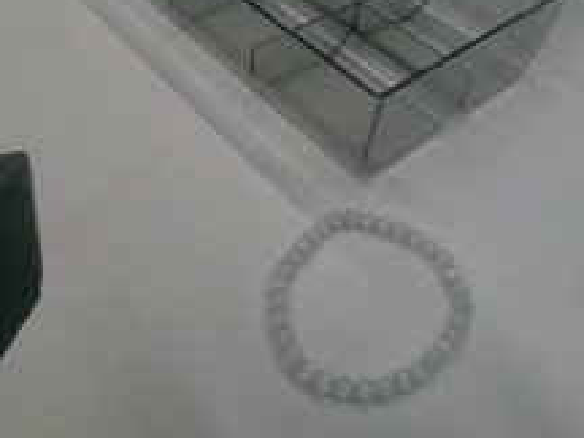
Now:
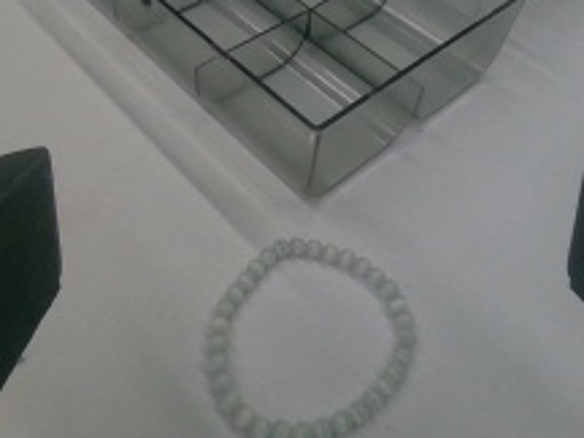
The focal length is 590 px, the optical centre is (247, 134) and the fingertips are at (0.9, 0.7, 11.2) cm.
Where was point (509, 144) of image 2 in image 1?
[550, 136]
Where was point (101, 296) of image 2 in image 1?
[158, 258]
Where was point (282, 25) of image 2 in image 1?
[330, 17]
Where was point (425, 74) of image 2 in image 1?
[471, 62]
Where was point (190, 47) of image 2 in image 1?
[251, 28]
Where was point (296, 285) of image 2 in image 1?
[351, 253]
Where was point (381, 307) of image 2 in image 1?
[435, 276]
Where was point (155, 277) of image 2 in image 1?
[213, 241]
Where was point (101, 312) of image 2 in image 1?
[160, 272]
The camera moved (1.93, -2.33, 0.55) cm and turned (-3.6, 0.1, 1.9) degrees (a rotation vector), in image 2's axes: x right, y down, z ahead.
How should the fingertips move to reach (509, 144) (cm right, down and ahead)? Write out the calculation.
Same point in image 1: (550, 136)
Lens distortion: small
With the camera's turn undone = (550, 136) rotated by (3.6, -0.1, -1.9) degrees = (549, 89)
Parallax in y = 89 − 144 = -55 px
Pixels from centre = 89 − 134 = -45 px
Depth = (focal length × move down − pixels from centre × move ahead) ÷ parallax = (590 × (-2.33) − (-45) × 0.55) ÷ (-55) = (-1374.7 − (-24.75)) ÷ (-55) = -1349.95 ÷ (-55) = 24.5 cm
Right of the camera = (x − centre x) × depth ÷ focal length = (509 − 247) × 24.5 ÷ 590 = 10.9 cm
Down from the camera = (y − centre y) × depth ÷ focal length = (144 − 134) × 24.5 ÷ 590 = 0.4 cm
Offset = (right, down, depth) − fingertips = (10.9, 0.4, 24.5) − (0.9, 0.7, 11.2) = (10.0, -0.3, 13.3) cm
Between the fingers? no
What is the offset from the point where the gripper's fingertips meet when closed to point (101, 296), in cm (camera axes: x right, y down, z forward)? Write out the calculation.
Same point in image 1: (158, 258)
Lens distortion: small
With the camera's turn undone = (158, 258) rotated by (3.6, -0.1, -1.9) degrees = (161, 223)
Parallax in y = 223 − 296 = -73 px
Pixels from centre = 223 − 134 = 89 px
Depth = (focal length × move down − pixels from centre × move ahead) ÷ parallax = (590 × (-2.33) − 89 × 0.55) ÷ (-73) = (-1374.7 − 48.95) ÷ (-73) = -1423.65 ÷ (-73) = 19.5 cm
Right of the camera = (x − centre x) × depth ÷ focal length = (101 − 247) × 19.5 ÷ 590 = -4.8 cm
Down from the camera = (y − centre y) × depth ÷ focal length = (296 − 134) × 19.5 ÷ 590 = 5.4 cm
Offset = (right, down, depth) − fingertips = (-4.8, 5.4, 19.5) − (0.9, 0.7, 11.2) = (-5.7, 4.7, 8.3) cm
Between the fingers? no
